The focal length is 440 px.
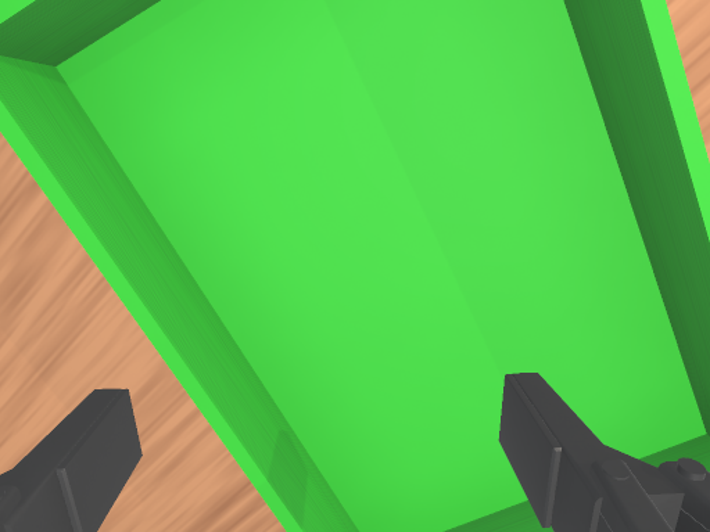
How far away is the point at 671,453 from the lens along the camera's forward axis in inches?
7.66

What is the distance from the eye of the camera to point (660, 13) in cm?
11.3

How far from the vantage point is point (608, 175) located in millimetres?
162

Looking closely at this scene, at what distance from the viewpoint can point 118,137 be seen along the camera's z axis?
0.528 ft

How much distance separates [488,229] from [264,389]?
0.376ft

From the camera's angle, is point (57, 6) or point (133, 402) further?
point (133, 402)

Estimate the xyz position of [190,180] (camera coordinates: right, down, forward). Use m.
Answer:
(-0.062, -0.032, 0.165)

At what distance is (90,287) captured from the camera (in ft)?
0.596

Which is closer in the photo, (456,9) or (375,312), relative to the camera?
(456,9)

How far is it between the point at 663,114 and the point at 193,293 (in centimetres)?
16.6

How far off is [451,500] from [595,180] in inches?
6.15

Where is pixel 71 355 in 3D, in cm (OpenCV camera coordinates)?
(-12.3, 3.9, 19.1)

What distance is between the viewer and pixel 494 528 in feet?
0.666

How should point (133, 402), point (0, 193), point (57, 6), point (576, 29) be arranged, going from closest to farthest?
point (57, 6), point (576, 29), point (0, 193), point (133, 402)

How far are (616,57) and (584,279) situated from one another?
8.1 centimetres

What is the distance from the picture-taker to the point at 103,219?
0.460 ft

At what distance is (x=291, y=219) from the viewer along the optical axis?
0.169m
